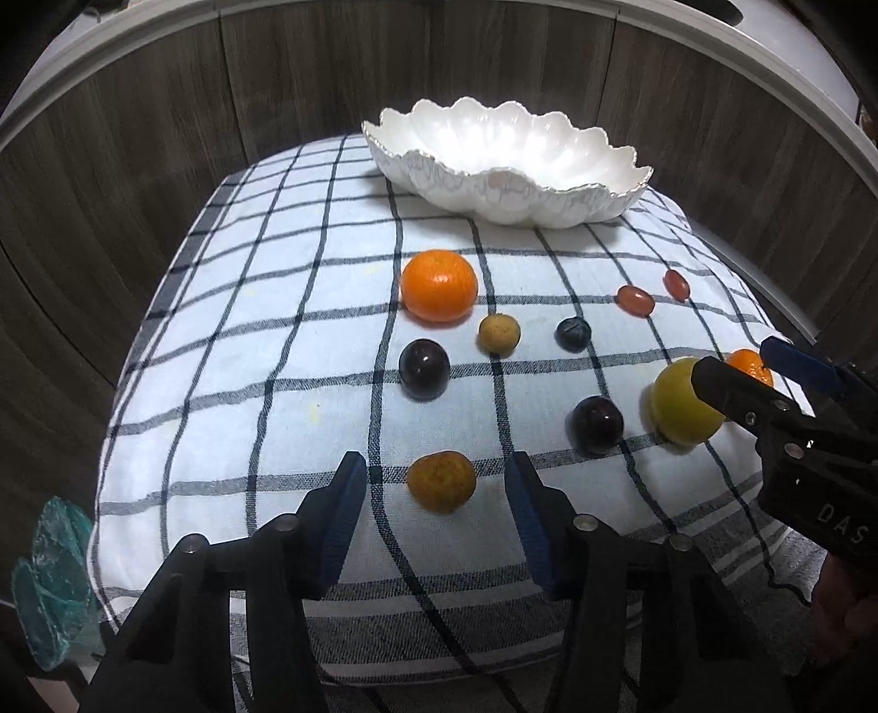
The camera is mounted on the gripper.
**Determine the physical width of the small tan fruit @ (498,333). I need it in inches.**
0.9 in.

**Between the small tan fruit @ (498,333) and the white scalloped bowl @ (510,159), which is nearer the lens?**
The small tan fruit.

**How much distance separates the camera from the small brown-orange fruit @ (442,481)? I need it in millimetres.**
128 mm.

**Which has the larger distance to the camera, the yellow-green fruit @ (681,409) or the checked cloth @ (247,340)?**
The checked cloth.

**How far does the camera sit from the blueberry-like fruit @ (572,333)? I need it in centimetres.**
18.4 cm.

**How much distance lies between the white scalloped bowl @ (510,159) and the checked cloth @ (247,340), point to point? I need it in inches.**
14.0 in.

